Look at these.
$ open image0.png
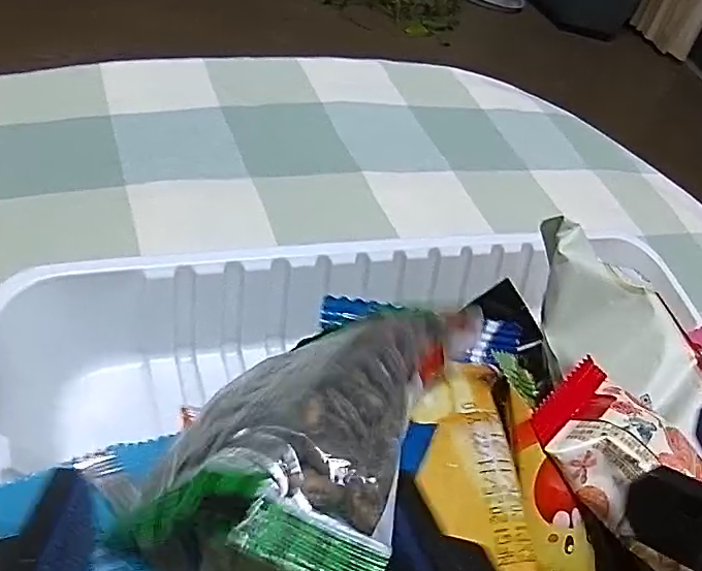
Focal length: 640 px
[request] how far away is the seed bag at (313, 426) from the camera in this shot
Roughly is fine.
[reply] It's roughly 0.10 metres from the lens.
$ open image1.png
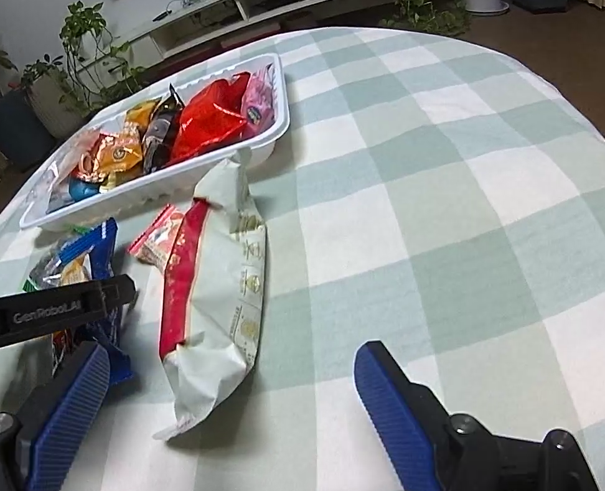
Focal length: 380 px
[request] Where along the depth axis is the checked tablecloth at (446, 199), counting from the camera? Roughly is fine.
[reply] Estimated at 0.20 metres.
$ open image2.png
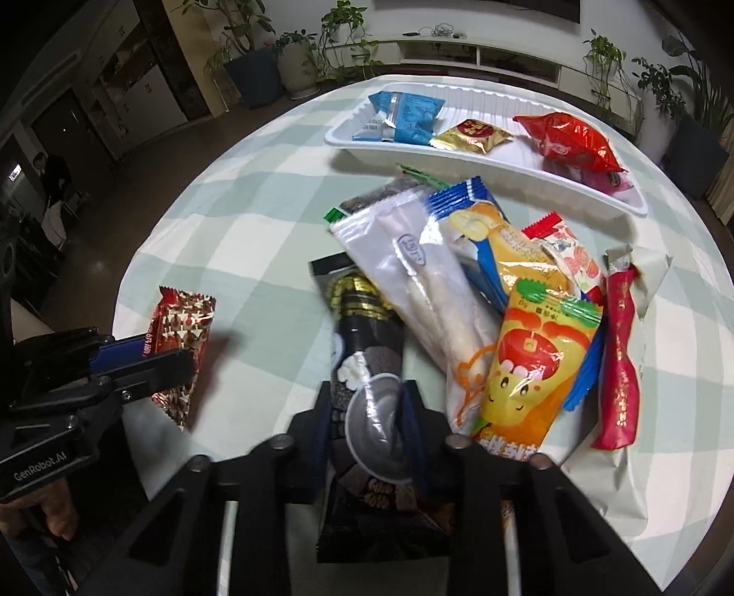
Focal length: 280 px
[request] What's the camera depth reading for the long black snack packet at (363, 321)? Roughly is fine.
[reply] It's roughly 0.11 metres from the lens.
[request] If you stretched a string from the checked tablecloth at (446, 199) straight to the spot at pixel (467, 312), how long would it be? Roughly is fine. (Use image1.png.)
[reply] Roughly 0.07 metres.
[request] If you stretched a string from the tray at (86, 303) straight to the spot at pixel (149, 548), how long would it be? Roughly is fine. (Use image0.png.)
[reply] Approximately 0.09 metres.
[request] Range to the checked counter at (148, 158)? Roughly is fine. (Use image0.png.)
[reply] Estimated at 0.26 metres.
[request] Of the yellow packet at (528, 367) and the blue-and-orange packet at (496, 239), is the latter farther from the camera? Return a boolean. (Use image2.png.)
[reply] True
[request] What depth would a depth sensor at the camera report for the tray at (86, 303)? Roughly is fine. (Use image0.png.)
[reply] Its depth is about 0.18 metres.
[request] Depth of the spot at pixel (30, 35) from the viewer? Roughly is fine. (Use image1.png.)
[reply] 1.69 metres.
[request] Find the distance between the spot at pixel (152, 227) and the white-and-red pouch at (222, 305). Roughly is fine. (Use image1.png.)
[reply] About 0.10 metres.
